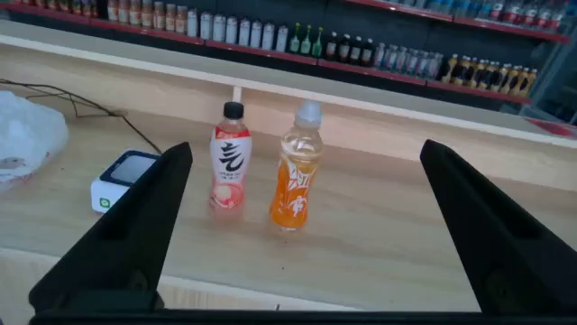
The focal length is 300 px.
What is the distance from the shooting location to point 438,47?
210.9cm

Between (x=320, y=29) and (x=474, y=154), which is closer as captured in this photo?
(x=474, y=154)

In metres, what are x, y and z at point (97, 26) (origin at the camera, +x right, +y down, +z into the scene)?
(-1.343, -0.964, 2.075)

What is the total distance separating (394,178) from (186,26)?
196.4cm

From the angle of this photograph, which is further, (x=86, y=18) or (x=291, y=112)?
(x=86, y=18)

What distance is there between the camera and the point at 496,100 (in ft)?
7.039

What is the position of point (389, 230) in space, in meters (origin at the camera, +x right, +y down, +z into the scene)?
(0.190, 0.126, 0.555)

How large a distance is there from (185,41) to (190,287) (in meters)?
2.070

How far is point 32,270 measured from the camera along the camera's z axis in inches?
16.31

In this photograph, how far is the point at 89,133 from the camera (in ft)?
2.270

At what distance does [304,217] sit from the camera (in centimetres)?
48.2

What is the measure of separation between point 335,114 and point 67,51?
2.046 feet

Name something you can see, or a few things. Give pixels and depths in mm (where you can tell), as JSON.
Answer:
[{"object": "orange drink bottle", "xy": [297, 169], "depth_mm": 415}, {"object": "white barcode scanner", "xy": [124, 181]}, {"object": "pink drink bottle", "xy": [230, 160], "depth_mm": 409}]

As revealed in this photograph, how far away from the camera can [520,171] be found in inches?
30.80

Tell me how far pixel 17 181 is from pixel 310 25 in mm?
1993

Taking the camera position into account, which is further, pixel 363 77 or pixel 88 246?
pixel 363 77

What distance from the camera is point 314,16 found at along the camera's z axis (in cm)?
207.5

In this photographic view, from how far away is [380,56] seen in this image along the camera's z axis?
6.700 feet
